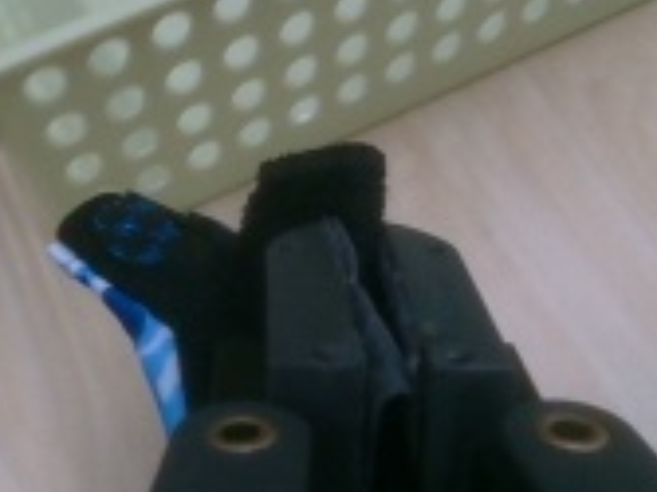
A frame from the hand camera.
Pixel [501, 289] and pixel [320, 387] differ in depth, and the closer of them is pixel [320, 387].
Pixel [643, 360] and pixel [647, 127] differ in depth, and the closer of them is pixel [643, 360].
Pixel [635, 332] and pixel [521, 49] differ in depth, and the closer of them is pixel [635, 332].
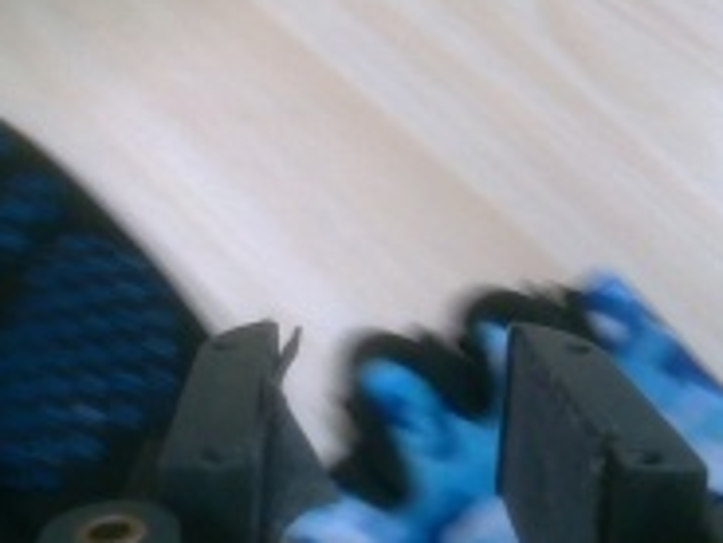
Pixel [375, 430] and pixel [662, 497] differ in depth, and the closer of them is pixel [662, 497].
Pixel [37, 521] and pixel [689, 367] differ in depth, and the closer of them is pixel [37, 521].
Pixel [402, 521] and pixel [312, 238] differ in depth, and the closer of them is pixel [402, 521].
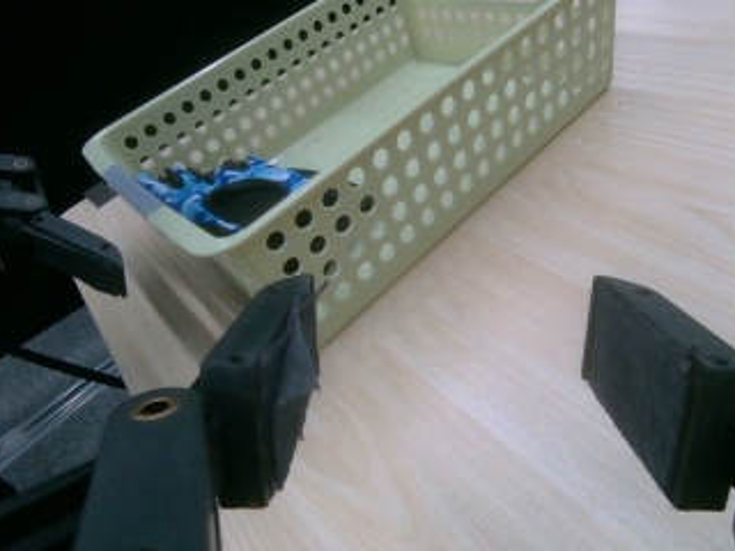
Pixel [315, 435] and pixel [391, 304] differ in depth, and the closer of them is pixel [315, 435].
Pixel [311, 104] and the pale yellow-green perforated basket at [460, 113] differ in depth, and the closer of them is the pale yellow-green perforated basket at [460, 113].
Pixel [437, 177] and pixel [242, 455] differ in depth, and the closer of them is pixel [242, 455].
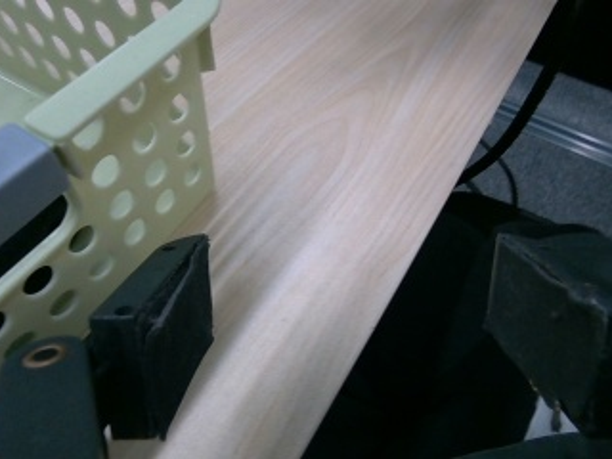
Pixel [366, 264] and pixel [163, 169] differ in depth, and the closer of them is pixel [163, 169].
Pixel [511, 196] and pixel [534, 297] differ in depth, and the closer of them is pixel [534, 297].
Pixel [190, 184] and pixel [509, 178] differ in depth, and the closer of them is pixel [190, 184].
